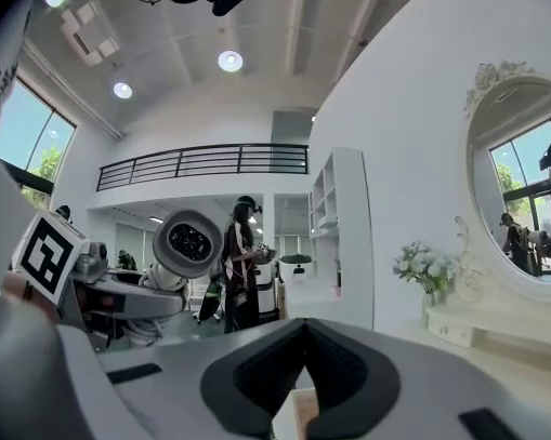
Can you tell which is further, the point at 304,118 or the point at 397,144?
the point at 304,118

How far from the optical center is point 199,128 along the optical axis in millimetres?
3956

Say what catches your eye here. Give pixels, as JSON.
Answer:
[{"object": "hair dryer", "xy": [189, 243]}]

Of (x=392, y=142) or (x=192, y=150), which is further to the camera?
(x=192, y=150)

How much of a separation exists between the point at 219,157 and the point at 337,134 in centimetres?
284.0

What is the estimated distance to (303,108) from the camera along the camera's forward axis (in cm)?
401.0

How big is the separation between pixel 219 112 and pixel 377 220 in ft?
15.598

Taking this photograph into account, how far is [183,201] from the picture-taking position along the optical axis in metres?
3.679

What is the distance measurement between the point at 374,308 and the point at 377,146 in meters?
1.159

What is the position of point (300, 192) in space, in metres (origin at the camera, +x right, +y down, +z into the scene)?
(0.517, -0.579, 3.432)

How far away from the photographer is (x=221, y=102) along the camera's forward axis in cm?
408.2

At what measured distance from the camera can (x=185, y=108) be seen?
4.100 m

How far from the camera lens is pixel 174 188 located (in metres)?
3.584

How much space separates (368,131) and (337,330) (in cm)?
141.2

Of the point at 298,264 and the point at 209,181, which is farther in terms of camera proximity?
the point at 209,181

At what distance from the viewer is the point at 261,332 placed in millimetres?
84

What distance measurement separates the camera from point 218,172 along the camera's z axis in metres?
3.632

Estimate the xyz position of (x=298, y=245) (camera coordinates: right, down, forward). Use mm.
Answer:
(640, 741, 4589)
